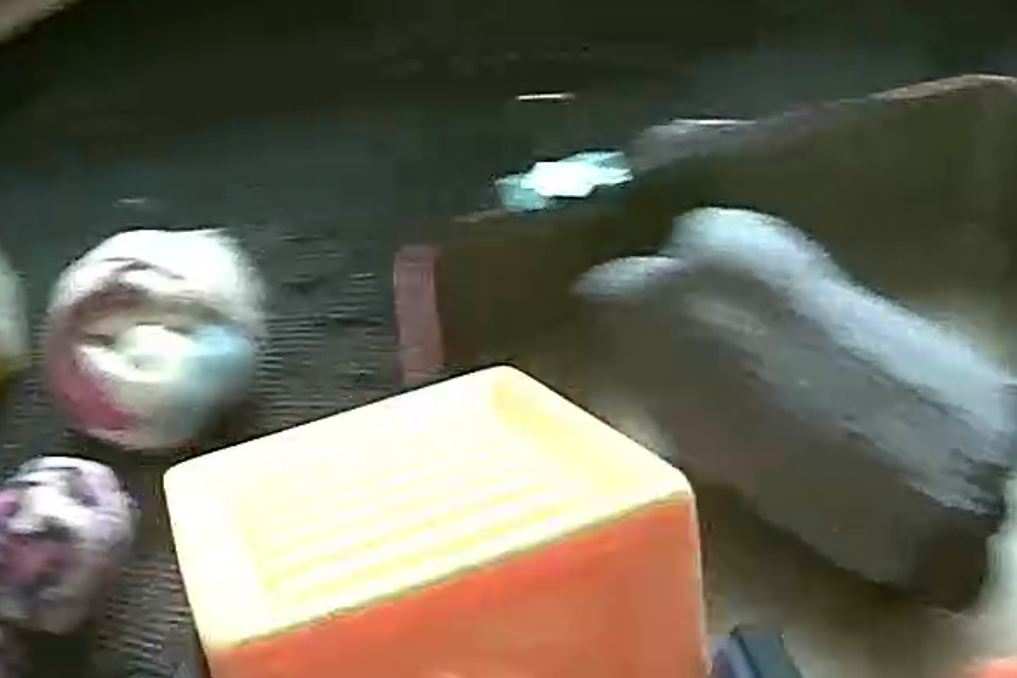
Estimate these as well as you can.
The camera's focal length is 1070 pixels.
Would moving the grey sock at pixel 800,391 left or right bring it to the horizontal centre of the image?
Options: right | left

left

Which direction in the image, down or up, should the grey sock at pixel 800,391 be moved toward the stiff orange plastic cube at pixel 441,596?
Options: up | down

down

If the gripper picked up the grey sock at pixel 800,391, would it bring it closer to the camera or farther from the camera to place it at the stiff orange plastic cube at pixel 441,596?
Options: closer | farther

closer

